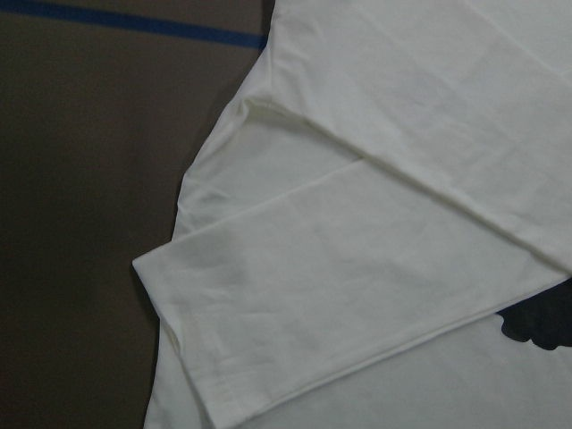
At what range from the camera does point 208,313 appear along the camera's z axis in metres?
0.250

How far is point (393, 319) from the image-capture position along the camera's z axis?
26.8 centimetres

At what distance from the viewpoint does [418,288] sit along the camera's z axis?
0.894 feet

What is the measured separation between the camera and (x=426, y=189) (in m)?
0.281

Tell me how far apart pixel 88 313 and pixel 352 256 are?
0.530 ft

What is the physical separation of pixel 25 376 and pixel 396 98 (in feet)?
0.929

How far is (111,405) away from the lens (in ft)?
0.770

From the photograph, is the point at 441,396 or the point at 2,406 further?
the point at 441,396

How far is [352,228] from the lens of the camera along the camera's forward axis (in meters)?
0.271

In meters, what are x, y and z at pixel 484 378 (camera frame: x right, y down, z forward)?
(0.131, 0.107, 0.273)

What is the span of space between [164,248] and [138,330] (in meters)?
0.049

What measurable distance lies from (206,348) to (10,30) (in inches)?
8.66

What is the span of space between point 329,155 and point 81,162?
15.1 centimetres

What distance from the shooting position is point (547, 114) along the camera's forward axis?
30.5cm

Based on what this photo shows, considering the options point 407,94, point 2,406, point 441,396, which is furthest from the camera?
point 407,94

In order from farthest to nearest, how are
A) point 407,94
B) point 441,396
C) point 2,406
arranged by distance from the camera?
point 407,94, point 441,396, point 2,406

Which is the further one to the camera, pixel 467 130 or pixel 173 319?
pixel 467 130

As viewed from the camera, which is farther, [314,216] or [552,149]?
[552,149]

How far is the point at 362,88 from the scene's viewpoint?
282 millimetres

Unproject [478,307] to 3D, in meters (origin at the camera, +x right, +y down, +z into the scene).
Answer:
(0.129, 0.060, 0.278)

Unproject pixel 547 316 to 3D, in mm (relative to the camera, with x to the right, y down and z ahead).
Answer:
(183, 70, 290)

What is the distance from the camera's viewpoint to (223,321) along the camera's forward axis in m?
0.251

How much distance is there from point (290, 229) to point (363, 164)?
6.5 centimetres
